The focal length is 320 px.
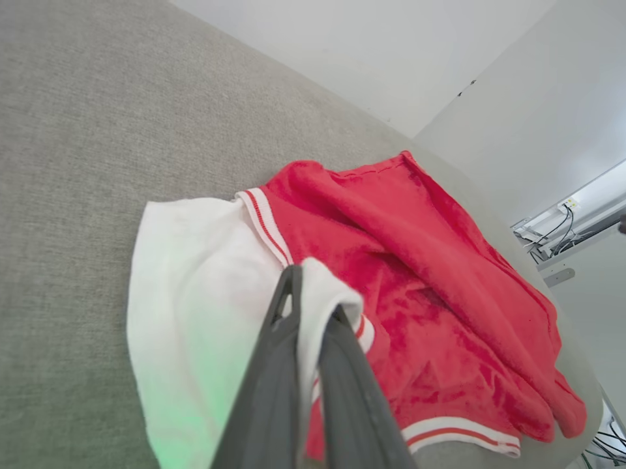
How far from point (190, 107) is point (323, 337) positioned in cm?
19.8

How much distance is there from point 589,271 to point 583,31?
80.4 centimetres

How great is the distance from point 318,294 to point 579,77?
1019 mm

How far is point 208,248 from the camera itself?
5.70 inches

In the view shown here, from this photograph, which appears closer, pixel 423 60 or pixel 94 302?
pixel 94 302

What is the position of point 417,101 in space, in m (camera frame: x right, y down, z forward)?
(0.232, -0.298, 0.715)

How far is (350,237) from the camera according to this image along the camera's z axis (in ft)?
0.687

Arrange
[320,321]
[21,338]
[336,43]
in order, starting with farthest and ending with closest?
[336,43], [21,338], [320,321]

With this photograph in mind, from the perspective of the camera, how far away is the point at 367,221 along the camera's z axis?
0.214 meters

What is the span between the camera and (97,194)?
0.148 meters

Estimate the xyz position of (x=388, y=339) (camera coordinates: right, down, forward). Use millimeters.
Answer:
(46, 64, 200)

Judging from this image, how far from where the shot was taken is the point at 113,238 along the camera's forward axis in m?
0.143

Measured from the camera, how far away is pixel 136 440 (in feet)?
0.396

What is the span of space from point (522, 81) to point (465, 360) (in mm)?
780

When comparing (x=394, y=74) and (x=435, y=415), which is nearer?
(x=435, y=415)

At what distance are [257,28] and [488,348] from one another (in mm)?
532

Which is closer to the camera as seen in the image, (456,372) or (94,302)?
(94,302)

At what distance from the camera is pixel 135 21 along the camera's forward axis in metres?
0.238

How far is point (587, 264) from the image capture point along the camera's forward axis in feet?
3.655

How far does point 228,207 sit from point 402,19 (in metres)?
0.558

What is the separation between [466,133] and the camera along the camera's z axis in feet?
2.803

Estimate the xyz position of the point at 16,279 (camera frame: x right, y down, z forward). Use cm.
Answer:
(-11.2, 1.7, 11.7)

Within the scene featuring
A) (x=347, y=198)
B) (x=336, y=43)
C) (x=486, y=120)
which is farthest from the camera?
(x=486, y=120)
